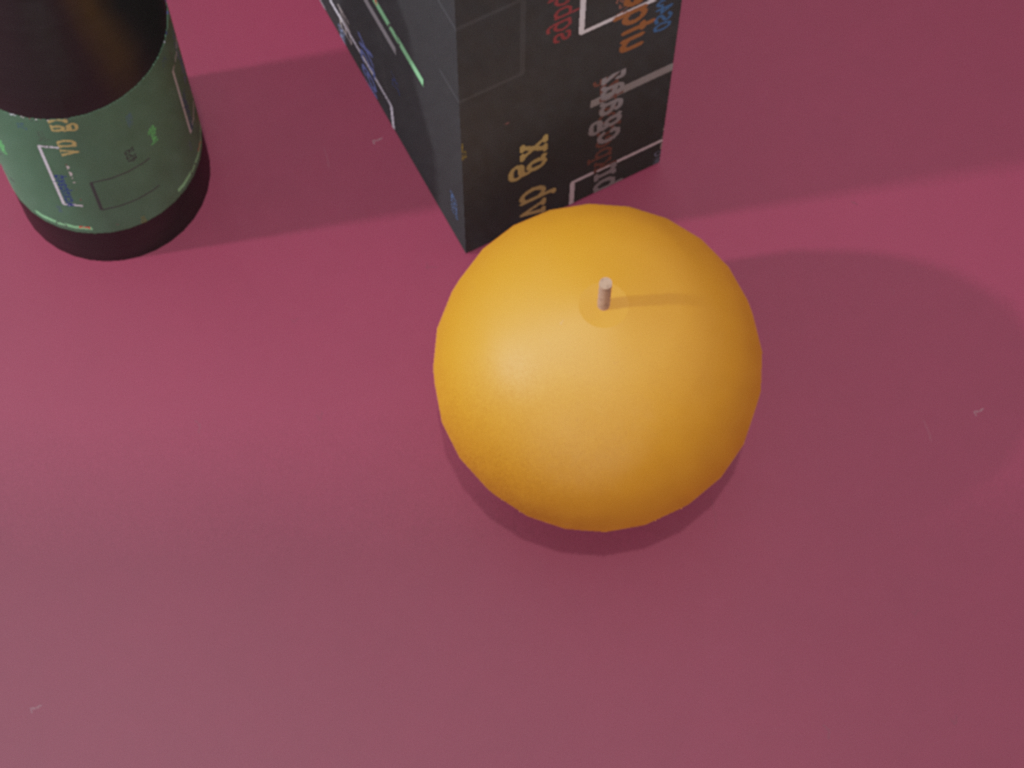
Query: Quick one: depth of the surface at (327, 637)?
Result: 45.0 centimeters
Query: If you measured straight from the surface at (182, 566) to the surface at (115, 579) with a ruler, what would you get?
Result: 1.5 centimeters
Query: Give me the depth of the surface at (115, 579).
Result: 45.5 centimeters
